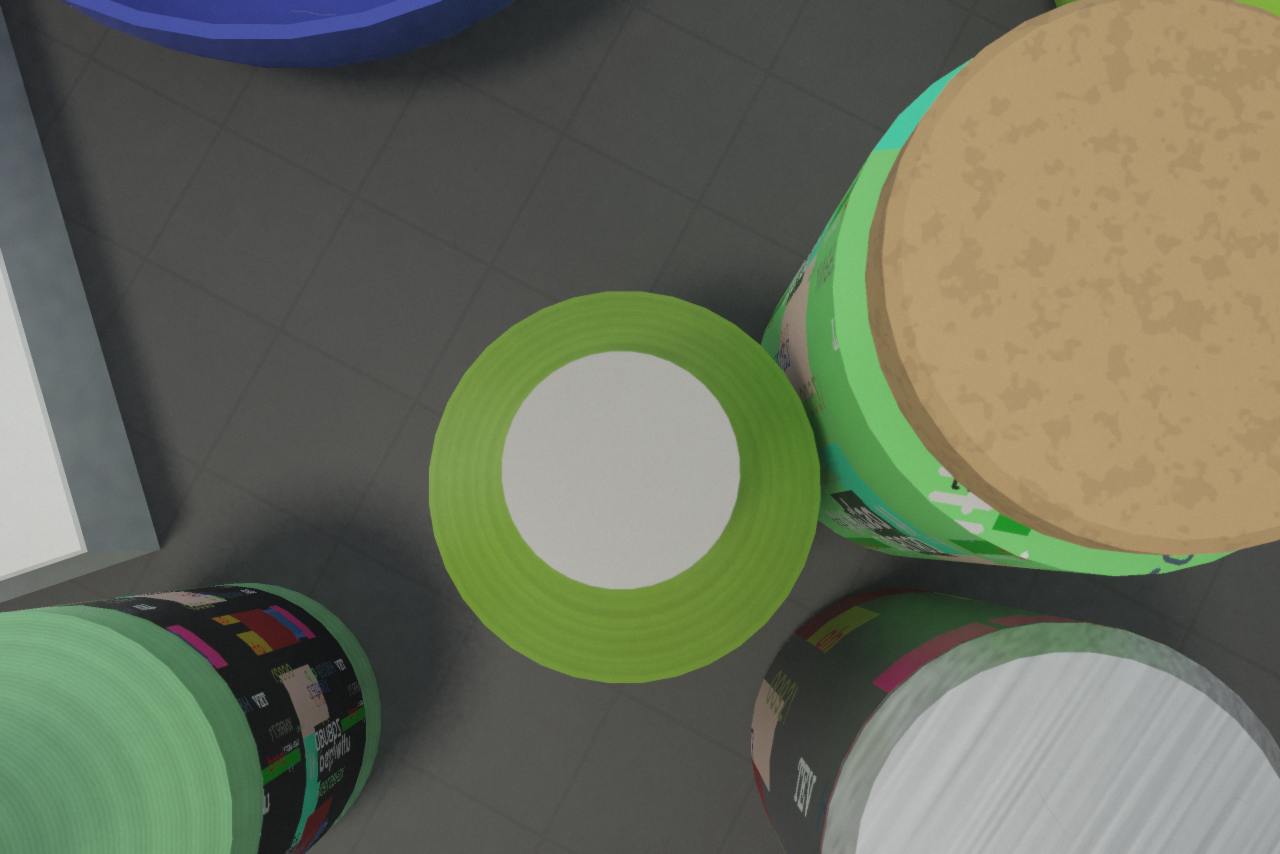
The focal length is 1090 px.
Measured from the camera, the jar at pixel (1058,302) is 14.1 cm away.
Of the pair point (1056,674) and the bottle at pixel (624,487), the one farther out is point (1056,674).
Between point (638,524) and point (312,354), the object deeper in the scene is point (312,354).
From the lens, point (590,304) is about 17.8 cm away.
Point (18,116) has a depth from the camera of 27.3 cm.
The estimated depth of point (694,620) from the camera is 16.5 cm.
